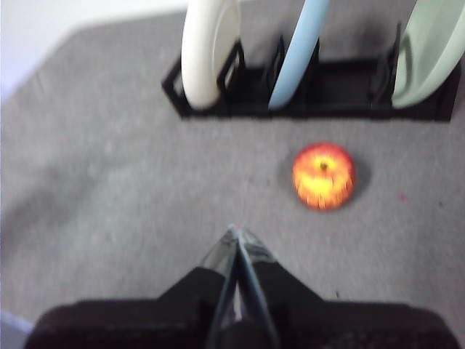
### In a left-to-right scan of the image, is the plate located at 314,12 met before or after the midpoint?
After

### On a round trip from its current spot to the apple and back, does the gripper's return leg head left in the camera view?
Yes

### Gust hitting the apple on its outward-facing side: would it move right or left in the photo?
Left

